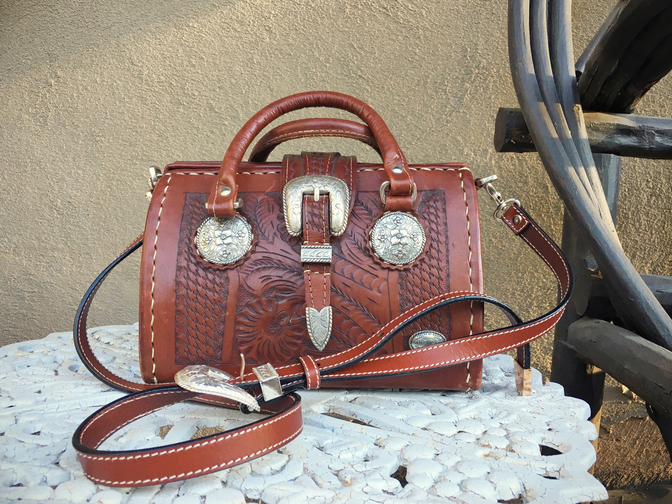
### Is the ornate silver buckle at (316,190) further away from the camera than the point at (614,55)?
no

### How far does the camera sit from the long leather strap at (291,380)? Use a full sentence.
In camera coordinates, the long leather strap at (291,380) has a depth of 35.7 centimeters.

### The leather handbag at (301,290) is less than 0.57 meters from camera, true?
yes

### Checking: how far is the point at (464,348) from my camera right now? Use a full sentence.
The distance from the camera to the point at (464,348) is 36.8 centimeters.

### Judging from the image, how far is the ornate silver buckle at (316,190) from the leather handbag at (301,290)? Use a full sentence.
Taking depth into account, the ornate silver buckle at (316,190) and the leather handbag at (301,290) are 7.3 centimeters apart.

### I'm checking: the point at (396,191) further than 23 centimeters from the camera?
yes

